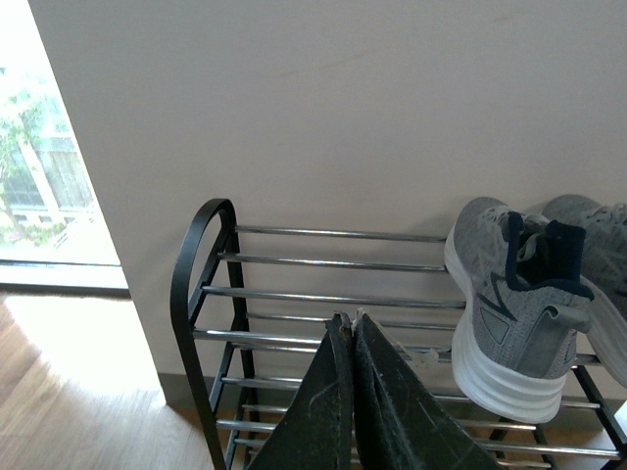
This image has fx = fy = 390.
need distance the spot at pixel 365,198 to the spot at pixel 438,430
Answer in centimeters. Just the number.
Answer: 43.6
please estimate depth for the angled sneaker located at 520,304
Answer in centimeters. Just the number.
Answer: 23.9
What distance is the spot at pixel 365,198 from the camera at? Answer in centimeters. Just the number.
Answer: 48.7
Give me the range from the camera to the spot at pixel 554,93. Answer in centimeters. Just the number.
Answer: 41.1
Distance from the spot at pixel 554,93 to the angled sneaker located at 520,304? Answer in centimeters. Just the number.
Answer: 28.9
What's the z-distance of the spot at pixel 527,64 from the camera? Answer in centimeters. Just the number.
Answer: 39.6
